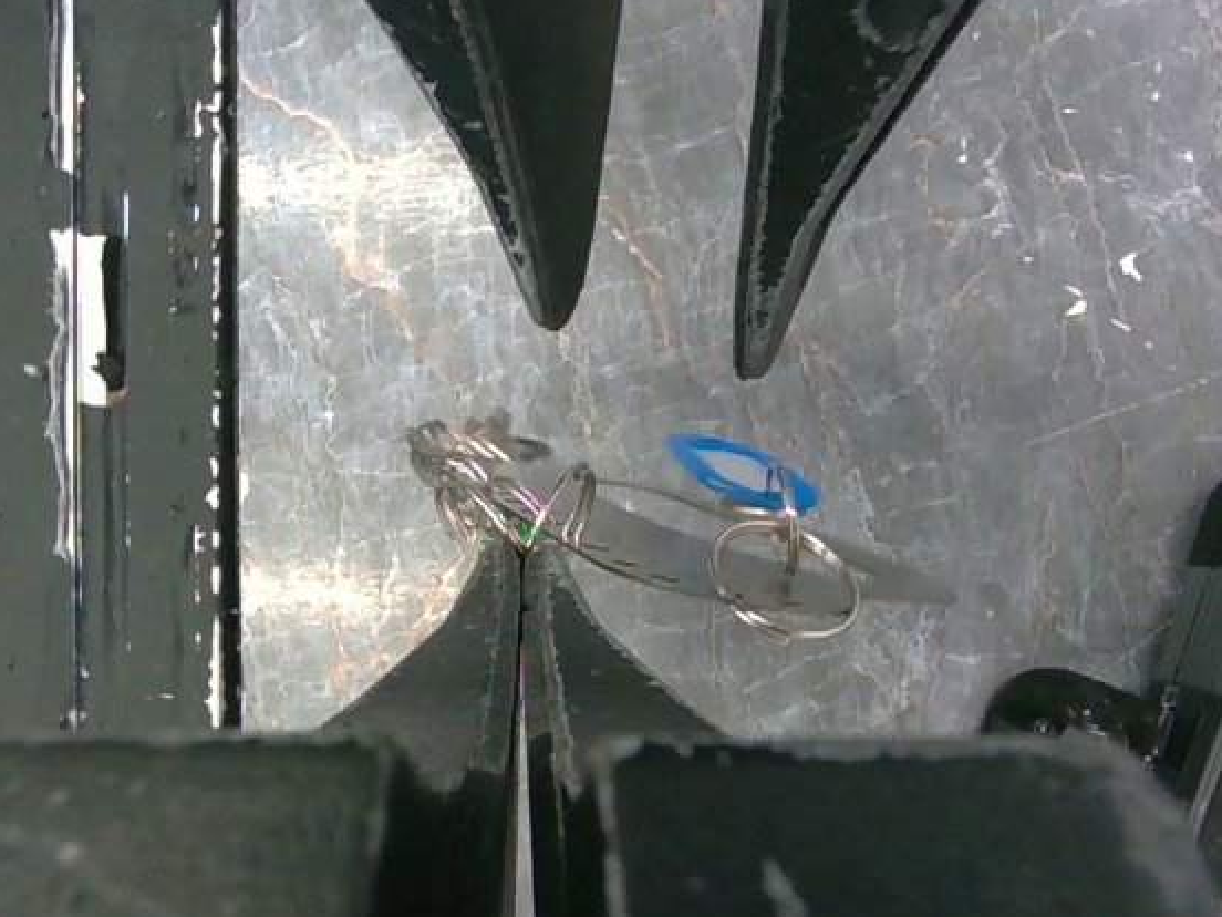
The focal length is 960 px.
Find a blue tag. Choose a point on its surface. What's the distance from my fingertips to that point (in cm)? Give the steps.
Where the fingertips would meet: pixel (523, 563), depth ≈ 15.0 cm
Blue tag: pixel (729, 468), depth ≈ 37.6 cm
Forward = object depth - fingertip depth = 37.6 - 15.0 = 22.6 cm
Right of the fingertips ≈ 7.8 cm
Down from the fingertips ≈ -1.2 cm
Total distance = √(forward² + right² + down²) = √(22.6² + 7.8² + (-1.2)²) = 23.9 cm
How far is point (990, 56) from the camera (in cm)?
36.5
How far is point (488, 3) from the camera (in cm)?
11.3
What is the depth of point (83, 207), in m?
0.39
